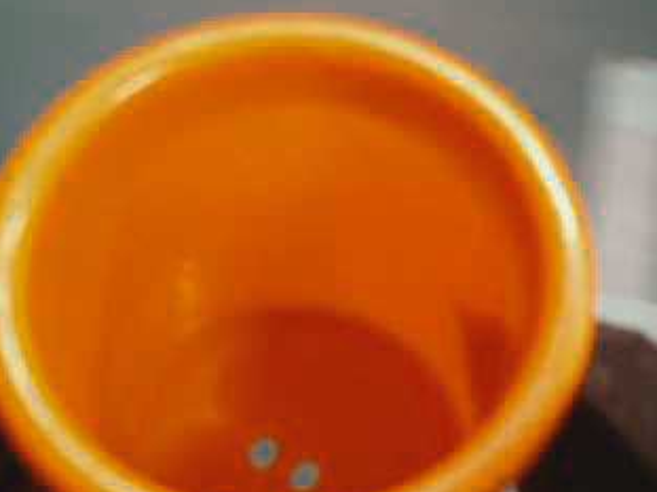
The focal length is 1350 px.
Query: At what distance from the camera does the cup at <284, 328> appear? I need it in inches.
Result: approx. 6.2 in
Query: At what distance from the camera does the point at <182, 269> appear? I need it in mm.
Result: approx. 148 mm
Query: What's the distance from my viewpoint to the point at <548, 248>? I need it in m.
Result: approx. 0.118 m
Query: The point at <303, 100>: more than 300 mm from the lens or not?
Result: no
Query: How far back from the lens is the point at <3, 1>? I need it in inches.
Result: approx. 8.9 in
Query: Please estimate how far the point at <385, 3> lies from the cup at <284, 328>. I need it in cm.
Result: approx. 8.6 cm
